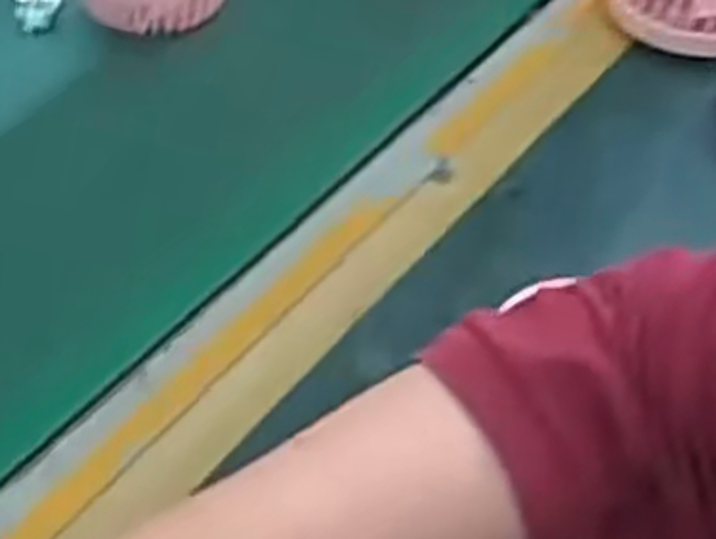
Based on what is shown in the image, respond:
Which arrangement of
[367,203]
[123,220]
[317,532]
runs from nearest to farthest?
[317,532] < [367,203] < [123,220]

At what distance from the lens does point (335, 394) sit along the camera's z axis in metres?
0.525

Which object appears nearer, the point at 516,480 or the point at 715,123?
the point at 516,480

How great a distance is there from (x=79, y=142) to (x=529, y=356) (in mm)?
331

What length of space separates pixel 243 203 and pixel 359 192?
10.8 cm

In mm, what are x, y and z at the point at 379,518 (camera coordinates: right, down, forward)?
(6, 73, 372)

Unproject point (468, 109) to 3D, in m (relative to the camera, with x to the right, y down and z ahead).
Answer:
(0.055, -0.081, 0.650)

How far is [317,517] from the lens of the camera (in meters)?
0.364

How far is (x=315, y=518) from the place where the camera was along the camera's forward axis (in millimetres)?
364

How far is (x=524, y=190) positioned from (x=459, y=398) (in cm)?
23.1

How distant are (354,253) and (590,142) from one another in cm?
13.9

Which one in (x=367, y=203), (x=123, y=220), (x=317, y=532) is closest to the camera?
(x=317, y=532)

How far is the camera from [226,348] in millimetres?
533

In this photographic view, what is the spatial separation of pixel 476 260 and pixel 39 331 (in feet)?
0.760

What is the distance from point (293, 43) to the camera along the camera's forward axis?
731 millimetres

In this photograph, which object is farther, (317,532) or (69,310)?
(69,310)

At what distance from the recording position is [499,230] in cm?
58.7

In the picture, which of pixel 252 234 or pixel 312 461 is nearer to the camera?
pixel 312 461

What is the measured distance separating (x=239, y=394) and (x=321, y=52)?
0.280 meters

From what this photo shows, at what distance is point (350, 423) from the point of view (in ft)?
1.275

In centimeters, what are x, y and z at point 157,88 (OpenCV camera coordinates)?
(-10.9, -9.8, 67.3)

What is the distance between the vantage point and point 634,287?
1.382ft

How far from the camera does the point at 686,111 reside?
2.167 ft
